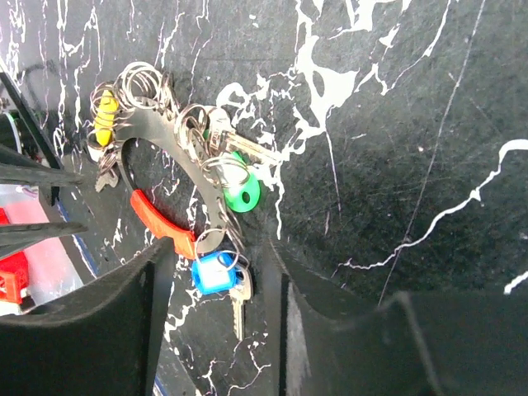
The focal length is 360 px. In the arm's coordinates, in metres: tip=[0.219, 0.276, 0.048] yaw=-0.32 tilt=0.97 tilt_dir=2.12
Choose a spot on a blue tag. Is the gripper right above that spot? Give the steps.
Blue tag: at (213, 280)
Going straight down, the gripper lands at: (270, 223)
Offset right in the image: about -0.038 m
Offset up in the image: about -0.044 m
Image right, in the arm's axes = (cos(yaw), sin(yaw)) = (cos(-0.32), sin(-0.32)) = (0.949, -0.315)
Image up, in the arm's axes = (-sin(yaw), cos(yaw)) = (0.315, 0.949)
Move = offset right * image right + offset up * image up = -0.038 * (0.949, -0.315) + (-0.044) * (0.315, 0.949) = (-0.050, -0.030) m
Goal = tip + move = (0.219, 0.276) + (-0.050, -0.030) = (0.169, 0.246) m
Distance to move = sqrt((-0.050)^2 + (-0.030)^2) = 0.058 m
Lined up (within 0.02 m)? 0.058 >= 0.02, so no
